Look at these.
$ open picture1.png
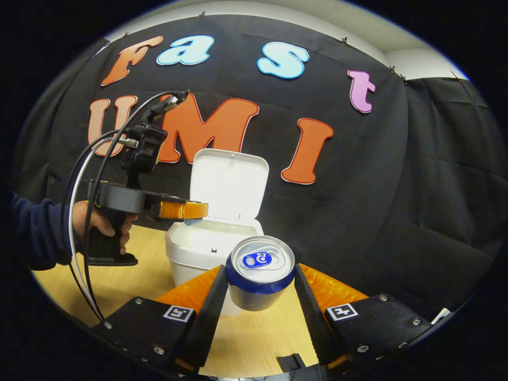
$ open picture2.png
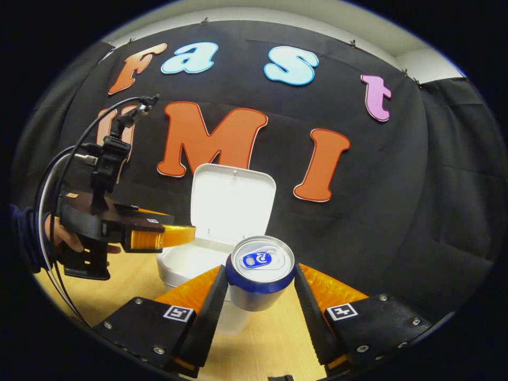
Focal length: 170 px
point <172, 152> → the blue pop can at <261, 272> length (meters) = 0.53
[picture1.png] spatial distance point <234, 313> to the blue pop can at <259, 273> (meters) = 0.39
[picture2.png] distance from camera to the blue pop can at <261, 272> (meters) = 0.12
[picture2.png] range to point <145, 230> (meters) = 0.14
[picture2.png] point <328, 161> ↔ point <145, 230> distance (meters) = 0.57
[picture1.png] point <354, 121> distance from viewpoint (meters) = 0.56
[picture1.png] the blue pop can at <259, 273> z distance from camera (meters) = 0.12
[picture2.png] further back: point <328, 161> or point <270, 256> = point <328, 161>
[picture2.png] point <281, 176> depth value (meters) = 0.56
